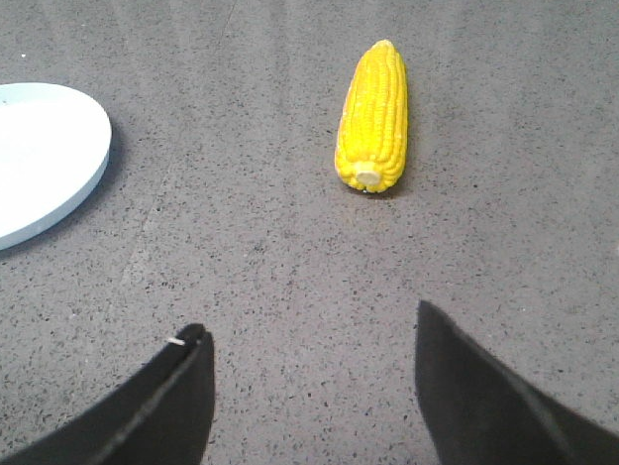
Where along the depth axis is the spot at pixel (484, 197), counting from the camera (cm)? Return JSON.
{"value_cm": 35.6}
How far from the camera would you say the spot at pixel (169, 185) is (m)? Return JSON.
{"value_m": 0.366}
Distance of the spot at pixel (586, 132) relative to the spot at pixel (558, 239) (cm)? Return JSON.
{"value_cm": 12.7}
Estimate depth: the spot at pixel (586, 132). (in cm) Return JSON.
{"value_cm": 40.2}
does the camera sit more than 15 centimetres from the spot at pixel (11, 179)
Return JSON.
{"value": true}
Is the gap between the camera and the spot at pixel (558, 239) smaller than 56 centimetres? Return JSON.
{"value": true}
